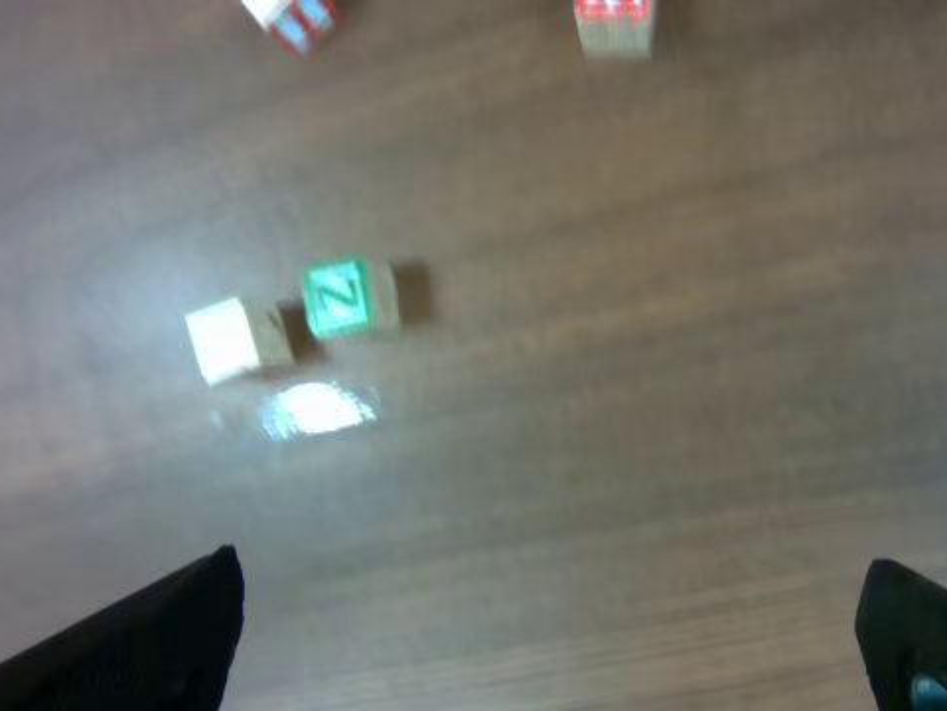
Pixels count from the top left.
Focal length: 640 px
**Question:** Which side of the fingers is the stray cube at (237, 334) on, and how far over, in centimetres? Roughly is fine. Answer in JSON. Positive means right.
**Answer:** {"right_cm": -14}

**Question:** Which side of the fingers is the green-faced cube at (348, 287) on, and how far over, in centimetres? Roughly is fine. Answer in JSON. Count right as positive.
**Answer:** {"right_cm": -9}

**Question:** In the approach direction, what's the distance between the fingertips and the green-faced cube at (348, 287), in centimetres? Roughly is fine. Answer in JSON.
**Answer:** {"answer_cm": 19}

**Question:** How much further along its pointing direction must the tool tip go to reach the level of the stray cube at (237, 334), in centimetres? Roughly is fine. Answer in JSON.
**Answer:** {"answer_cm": 19}

